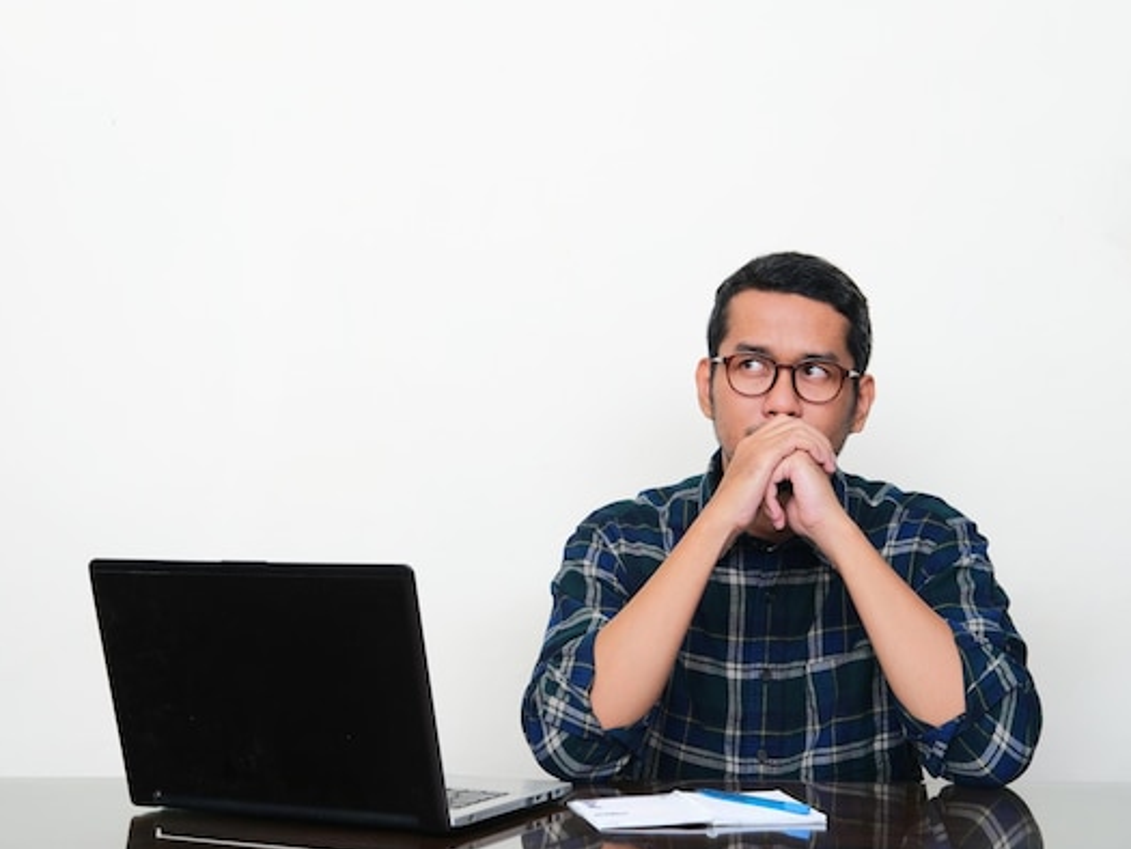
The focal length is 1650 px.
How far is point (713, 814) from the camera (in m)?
1.540
